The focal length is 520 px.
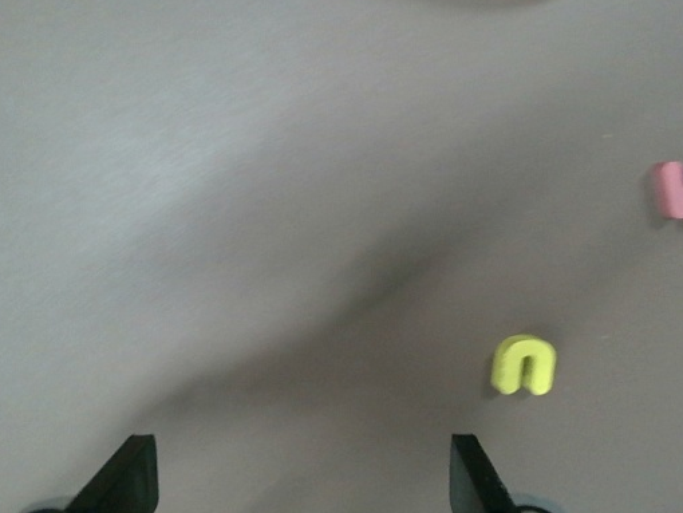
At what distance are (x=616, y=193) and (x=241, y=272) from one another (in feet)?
0.535

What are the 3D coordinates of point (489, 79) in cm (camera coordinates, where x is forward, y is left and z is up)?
(20.9, -6.0, 7.2)

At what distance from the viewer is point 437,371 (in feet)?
0.727

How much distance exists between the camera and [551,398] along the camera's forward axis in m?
0.231

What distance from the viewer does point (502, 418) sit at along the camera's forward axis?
0.229 m

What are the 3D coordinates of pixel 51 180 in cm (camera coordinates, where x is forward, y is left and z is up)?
(19.0, 10.7, 2.8)

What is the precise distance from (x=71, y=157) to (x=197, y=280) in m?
0.065

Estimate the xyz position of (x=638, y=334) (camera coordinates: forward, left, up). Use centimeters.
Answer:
(23.4, -13.4, -3.5)

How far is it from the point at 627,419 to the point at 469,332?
0.090 m

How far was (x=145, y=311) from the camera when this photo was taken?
0.658ft

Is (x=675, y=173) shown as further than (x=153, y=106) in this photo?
Yes

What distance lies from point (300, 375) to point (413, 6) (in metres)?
0.154

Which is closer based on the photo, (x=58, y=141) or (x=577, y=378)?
(x=58, y=141)

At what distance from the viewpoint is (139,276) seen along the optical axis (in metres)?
0.199

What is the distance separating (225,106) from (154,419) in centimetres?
12.6

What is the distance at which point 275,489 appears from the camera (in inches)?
8.55

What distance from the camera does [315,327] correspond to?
211 millimetres

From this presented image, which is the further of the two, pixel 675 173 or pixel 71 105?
pixel 675 173

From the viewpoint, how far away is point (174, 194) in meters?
0.197

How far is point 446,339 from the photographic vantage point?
22.0 cm
